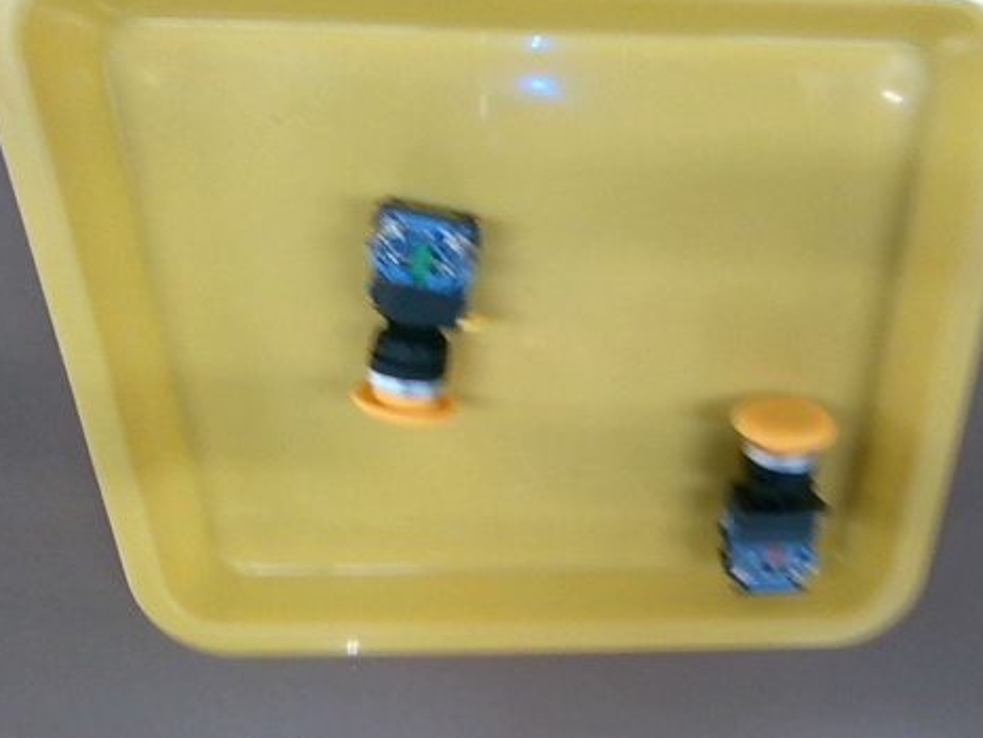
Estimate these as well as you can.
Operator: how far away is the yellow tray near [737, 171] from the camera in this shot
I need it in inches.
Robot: 11.8 inches
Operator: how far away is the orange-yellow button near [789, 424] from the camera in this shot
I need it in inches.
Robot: 12.8 inches
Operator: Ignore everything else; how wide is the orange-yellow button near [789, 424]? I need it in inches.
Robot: 1.6 inches
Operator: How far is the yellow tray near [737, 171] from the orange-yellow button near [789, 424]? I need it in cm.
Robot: 9.9 centimetres
